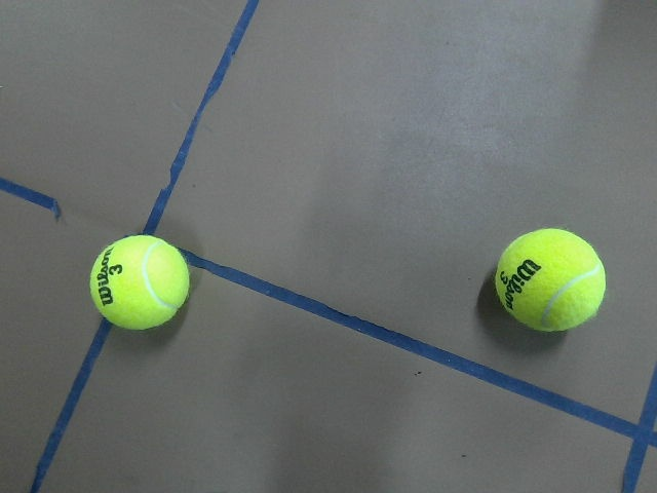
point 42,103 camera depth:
17 inches
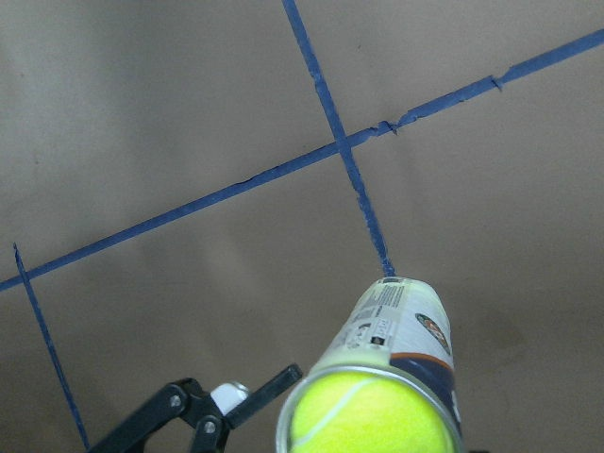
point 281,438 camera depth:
8 inches
